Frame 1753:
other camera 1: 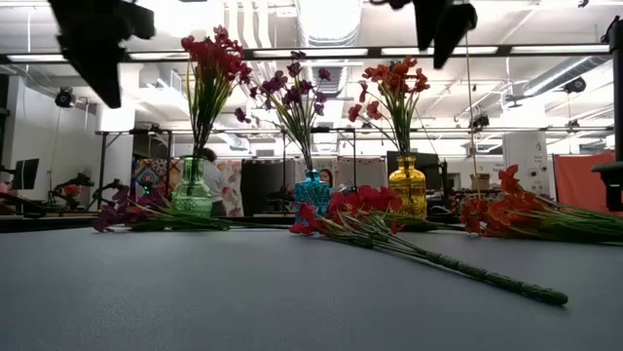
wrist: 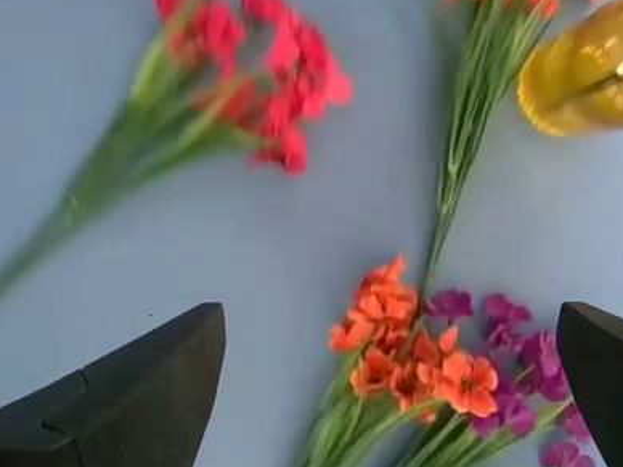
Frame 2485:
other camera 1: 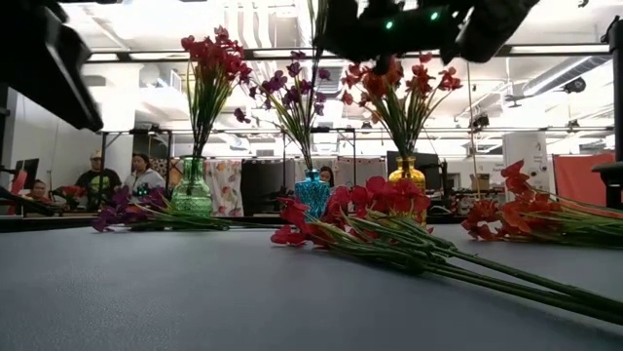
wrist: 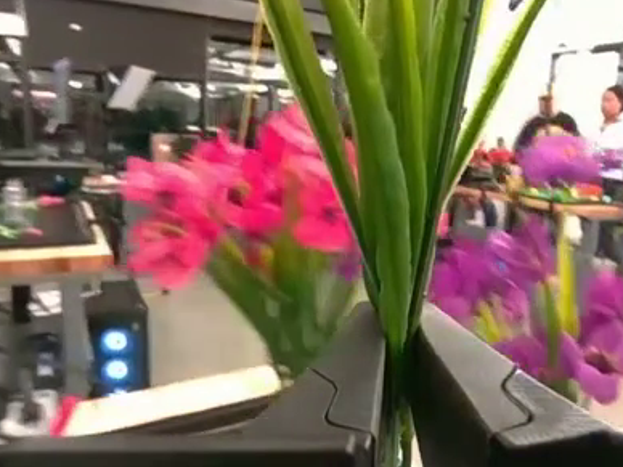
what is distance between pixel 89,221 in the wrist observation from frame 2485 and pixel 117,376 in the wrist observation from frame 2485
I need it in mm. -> Approximately 610 millimetres
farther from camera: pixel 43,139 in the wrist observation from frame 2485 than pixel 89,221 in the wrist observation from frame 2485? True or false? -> True
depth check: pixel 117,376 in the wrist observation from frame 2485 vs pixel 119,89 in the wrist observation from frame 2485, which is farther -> Pixel 119,89 in the wrist observation from frame 2485
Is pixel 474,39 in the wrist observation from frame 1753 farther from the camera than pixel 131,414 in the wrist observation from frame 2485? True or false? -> False
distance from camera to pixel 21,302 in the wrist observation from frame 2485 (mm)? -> Approximately 2596 millimetres
